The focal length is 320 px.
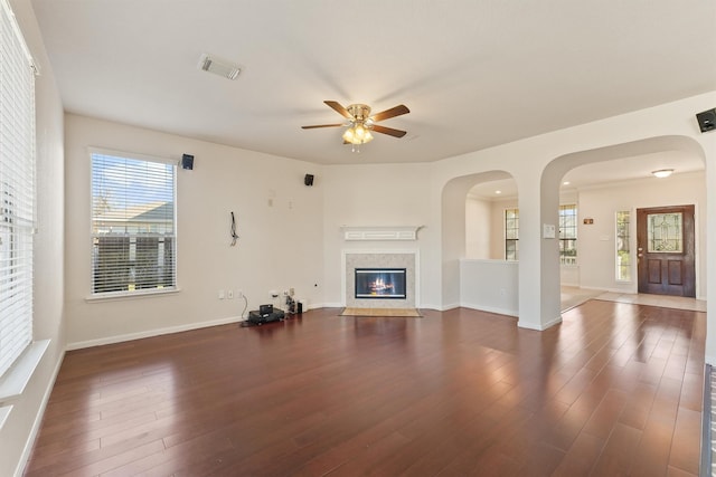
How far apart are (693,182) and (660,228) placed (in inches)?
42.3

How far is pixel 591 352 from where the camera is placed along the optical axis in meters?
3.49

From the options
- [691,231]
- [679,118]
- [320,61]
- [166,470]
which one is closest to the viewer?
[166,470]

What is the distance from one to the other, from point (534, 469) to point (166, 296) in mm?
4317

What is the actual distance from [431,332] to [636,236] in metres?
6.34

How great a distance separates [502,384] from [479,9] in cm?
279

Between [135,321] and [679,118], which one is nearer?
[679,118]

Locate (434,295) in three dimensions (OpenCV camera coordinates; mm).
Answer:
(1339, 997, 5637)

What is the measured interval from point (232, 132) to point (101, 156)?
4.92 ft

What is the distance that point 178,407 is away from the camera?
7.84ft

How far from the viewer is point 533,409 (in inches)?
91.4

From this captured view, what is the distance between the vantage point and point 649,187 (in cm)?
716

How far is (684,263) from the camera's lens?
6789 millimetres

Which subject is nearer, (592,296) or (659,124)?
(659,124)

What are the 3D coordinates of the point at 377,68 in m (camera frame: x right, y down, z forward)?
(0.16, -1.40, 2.65)

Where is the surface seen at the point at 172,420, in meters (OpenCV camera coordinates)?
(-1.27, 1.25, 2.21)

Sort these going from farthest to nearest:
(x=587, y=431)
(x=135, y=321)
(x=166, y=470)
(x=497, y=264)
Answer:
1. (x=497, y=264)
2. (x=135, y=321)
3. (x=587, y=431)
4. (x=166, y=470)

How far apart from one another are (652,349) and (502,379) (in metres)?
2.15

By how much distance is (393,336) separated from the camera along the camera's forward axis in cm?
407

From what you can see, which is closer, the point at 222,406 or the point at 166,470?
the point at 166,470

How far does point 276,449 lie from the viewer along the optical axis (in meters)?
1.91

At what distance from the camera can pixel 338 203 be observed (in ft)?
19.2

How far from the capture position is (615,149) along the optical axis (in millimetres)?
3830
